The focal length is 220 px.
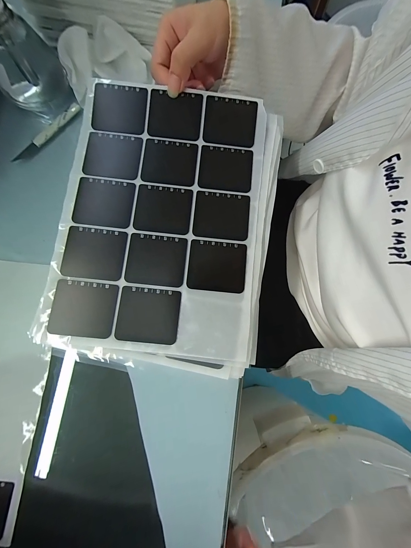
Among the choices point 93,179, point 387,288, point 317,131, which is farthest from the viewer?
point 317,131

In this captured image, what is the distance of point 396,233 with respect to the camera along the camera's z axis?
18.9 cm

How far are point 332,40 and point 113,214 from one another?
1.060 feet

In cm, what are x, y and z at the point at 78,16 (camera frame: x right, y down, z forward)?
(-15.7, -31.7, 28.4)

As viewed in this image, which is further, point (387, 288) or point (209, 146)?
point (209, 146)

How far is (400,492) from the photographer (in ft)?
0.95

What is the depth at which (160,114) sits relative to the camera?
0.24m

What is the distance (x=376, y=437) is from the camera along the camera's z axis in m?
0.42

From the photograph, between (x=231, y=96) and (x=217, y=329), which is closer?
(x=217, y=329)

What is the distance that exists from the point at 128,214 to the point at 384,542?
456mm

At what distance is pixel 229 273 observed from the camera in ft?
0.72

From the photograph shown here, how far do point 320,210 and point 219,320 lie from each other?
190mm

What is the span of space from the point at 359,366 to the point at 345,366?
1.9cm

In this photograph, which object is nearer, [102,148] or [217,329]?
[217,329]

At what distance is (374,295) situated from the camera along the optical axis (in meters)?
0.20

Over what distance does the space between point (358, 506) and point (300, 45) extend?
0.57m

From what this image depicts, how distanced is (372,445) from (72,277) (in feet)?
1.84

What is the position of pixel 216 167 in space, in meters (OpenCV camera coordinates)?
(0.012, -0.113, 0.241)

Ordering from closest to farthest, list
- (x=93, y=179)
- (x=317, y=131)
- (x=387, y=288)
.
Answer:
1. (x=387, y=288)
2. (x=93, y=179)
3. (x=317, y=131)

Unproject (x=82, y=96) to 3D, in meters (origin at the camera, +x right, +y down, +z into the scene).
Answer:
(-0.162, -0.231, 0.299)

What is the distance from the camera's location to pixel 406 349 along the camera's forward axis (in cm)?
17.4

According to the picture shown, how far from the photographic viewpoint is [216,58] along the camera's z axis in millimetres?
239

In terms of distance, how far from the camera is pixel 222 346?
20.2cm
